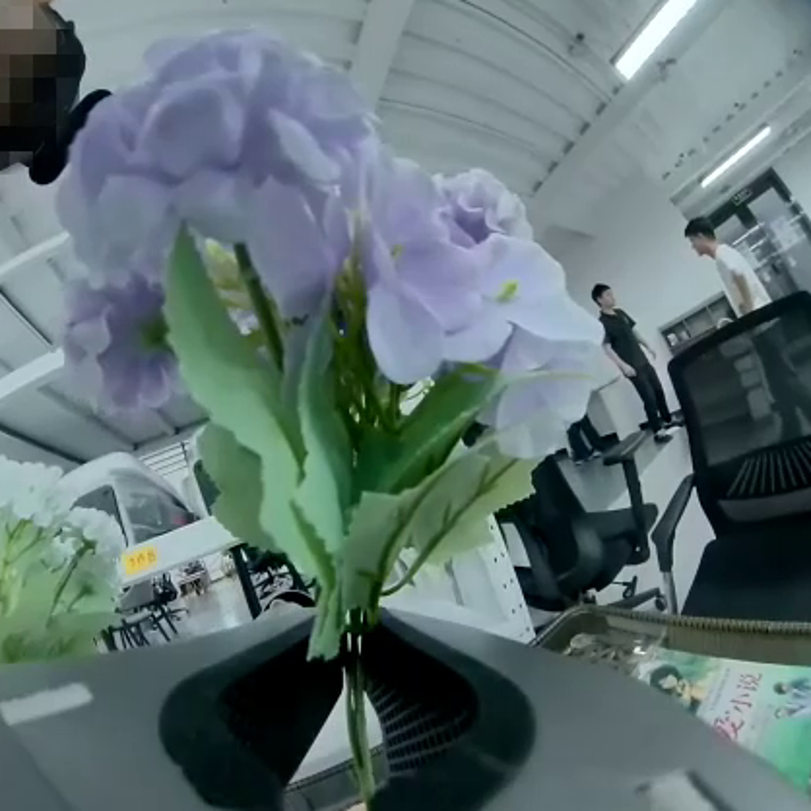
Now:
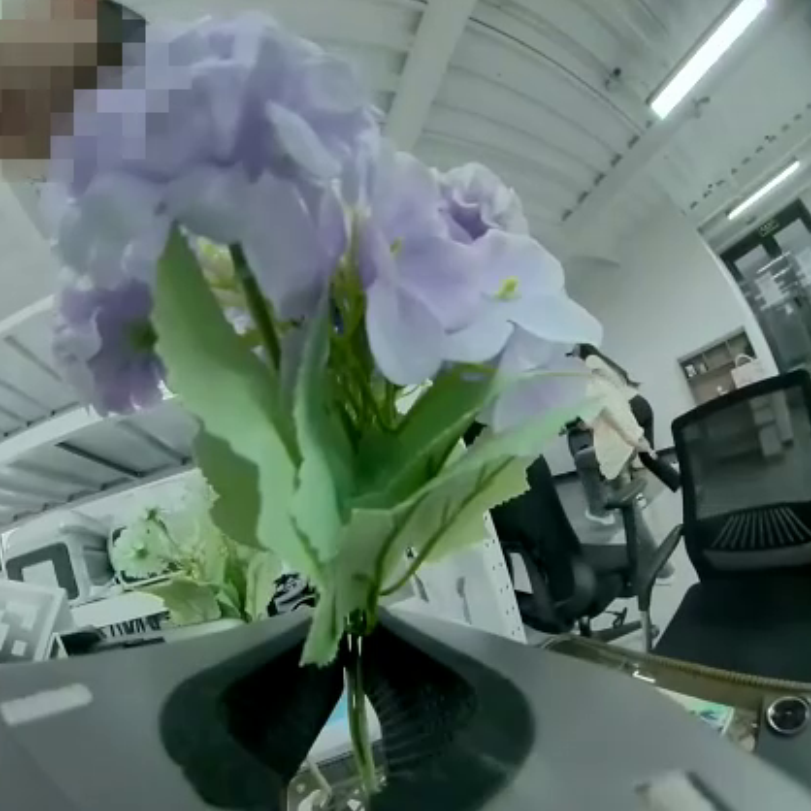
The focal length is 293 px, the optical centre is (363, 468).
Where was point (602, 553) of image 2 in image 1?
[606, 519]
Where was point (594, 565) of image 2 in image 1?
[599, 529]
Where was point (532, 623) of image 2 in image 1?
[534, 603]
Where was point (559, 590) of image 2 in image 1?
[561, 561]
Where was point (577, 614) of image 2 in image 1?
[582, 586]
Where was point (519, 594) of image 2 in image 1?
[518, 571]
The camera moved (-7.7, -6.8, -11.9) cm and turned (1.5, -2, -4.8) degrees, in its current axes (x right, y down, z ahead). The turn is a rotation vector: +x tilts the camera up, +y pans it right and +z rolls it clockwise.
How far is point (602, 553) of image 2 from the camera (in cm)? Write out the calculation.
Same point in image 1: (606, 519)
Lens distortion: too large to triangulate
Depth by eye ≈ 84.7 cm
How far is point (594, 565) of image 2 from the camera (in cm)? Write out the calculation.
Same point in image 1: (599, 529)
Lens distortion: too large to triangulate
Depth by eye ≈ 80.2 cm
